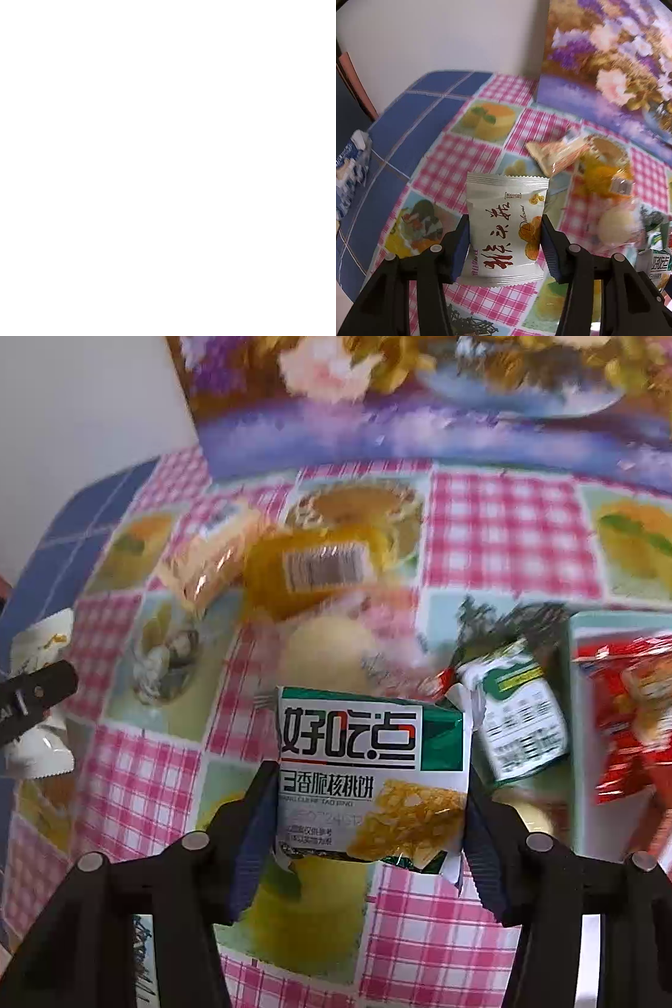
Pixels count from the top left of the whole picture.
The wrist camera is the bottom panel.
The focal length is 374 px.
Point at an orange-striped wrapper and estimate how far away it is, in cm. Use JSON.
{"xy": [211, 559], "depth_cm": 24.4}
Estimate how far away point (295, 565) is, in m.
0.206
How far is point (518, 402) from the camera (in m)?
0.219
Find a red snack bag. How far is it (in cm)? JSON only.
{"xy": [645, 717], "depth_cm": 13.1}
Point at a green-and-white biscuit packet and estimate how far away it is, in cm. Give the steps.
Position in the image: (371, 778)
Edge pixels: (278, 778), (468, 785)
Span in pixels = sqrt((468 - 278)^2 + (785 - 778)^2) = 190 px
True span ≈ 5.5 cm
Distance = focal length * true span / span in pixels = 374 * 5.5 / 190 = 10.8 cm
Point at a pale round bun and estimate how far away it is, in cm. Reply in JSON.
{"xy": [329, 647], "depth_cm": 18.2}
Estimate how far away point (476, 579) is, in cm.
22.7
